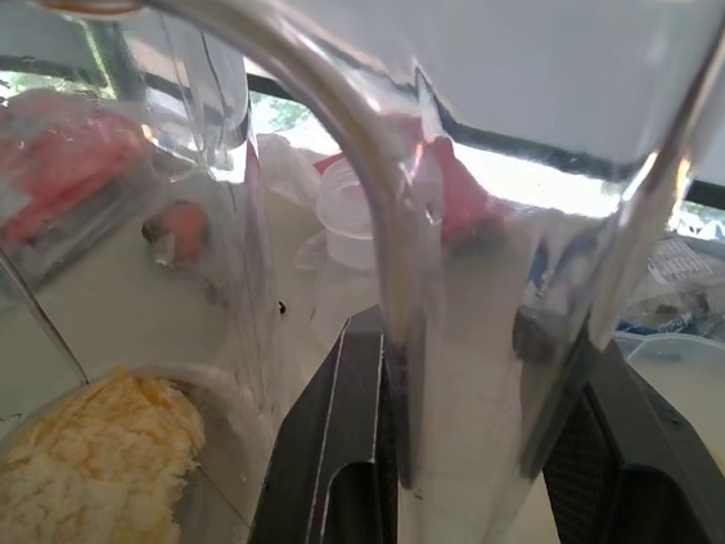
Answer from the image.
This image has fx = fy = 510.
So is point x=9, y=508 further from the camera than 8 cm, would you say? Yes
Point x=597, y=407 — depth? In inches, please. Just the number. 2.5
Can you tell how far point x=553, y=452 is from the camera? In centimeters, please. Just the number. 7.3
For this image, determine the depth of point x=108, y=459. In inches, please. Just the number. 5.1
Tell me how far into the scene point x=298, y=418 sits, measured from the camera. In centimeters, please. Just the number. 6.6
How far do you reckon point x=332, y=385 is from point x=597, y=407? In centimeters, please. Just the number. 3.5
